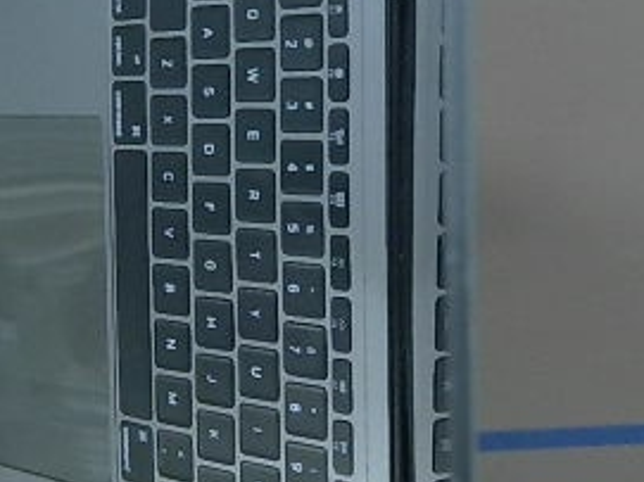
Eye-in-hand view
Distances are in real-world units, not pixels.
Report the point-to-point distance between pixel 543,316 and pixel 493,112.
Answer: I get 10.4 cm.
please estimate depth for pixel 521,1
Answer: It's about 53.2 cm away.
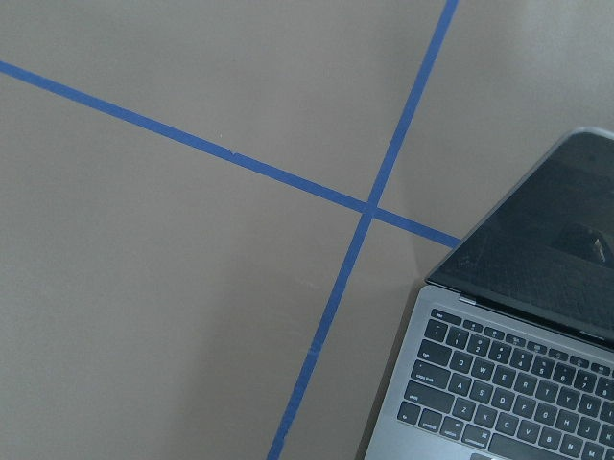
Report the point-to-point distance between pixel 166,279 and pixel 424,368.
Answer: I get 24.1 cm.
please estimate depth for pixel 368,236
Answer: It's about 39.7 cm away.
